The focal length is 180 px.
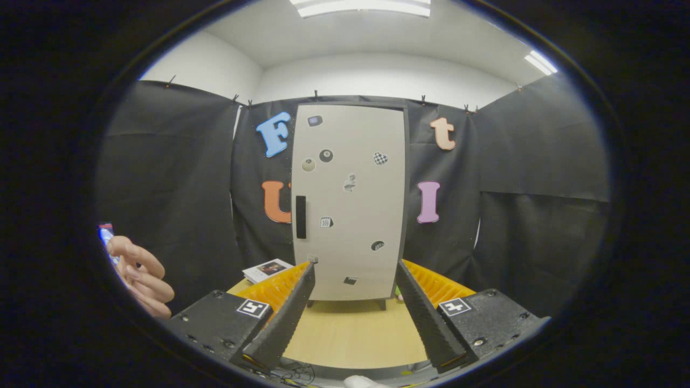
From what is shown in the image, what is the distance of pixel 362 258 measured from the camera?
0.583m

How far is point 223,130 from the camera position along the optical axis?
3.039ft

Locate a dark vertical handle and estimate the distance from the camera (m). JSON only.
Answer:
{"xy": [300, 217], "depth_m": 0.560}

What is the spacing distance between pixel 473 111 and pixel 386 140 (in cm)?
119.3

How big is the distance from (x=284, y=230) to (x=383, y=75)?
162.4cm

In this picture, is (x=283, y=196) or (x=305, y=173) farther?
(x=283, y=196)

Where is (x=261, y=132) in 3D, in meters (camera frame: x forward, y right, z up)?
(1.072, -0.645, 0.565)

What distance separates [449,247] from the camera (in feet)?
3.635

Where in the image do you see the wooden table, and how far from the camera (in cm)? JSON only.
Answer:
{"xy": [351, 329], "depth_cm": 50.8}

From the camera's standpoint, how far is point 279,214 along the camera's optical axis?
42.97 inches

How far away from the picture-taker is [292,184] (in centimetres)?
55.9

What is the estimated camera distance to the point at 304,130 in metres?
0.544

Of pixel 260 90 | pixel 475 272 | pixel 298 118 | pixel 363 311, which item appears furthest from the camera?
pixel 260 90

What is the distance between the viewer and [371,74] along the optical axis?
113.2 cm

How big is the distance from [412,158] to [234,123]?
52.45 inches

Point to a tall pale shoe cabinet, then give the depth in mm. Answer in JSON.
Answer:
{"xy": [351, 200], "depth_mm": 560}

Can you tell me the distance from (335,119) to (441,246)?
3.732 ft

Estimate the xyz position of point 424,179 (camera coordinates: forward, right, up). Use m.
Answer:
(1.085, 0.486, 0.161)

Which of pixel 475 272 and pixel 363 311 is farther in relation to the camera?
pixel 475 272

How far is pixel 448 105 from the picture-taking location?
1.052 meters
